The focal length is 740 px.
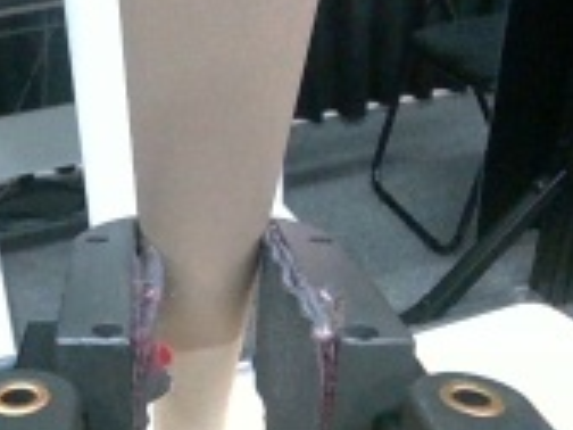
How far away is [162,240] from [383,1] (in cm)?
221.0

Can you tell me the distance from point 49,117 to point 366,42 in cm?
106.4

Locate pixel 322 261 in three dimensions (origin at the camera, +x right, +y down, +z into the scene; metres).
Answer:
(0.004, 0.006, 0.093)

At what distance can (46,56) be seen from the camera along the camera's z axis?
1.61 meters

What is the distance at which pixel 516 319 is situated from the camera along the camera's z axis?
61.0 cm

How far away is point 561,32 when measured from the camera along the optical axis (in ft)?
4.39

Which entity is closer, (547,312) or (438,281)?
(547,312)

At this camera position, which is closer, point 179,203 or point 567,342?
point 179,203

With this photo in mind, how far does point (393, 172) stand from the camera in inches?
82.22

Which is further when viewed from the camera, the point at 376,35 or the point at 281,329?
the point at 376,35

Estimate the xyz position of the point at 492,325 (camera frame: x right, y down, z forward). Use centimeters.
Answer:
(15.2, 8.6, 60.1)

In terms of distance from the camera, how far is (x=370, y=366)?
7.9 centimetres

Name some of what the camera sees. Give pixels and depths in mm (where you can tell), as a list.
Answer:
- white post [90, 39]
- beige tapered handle [213, 107]: 82 mm

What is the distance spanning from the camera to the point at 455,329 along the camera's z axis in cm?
59.7

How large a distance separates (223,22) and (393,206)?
1867 millimetres

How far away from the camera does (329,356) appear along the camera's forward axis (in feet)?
0.26

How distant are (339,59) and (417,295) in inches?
34.26

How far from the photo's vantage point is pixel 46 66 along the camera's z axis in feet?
5.33
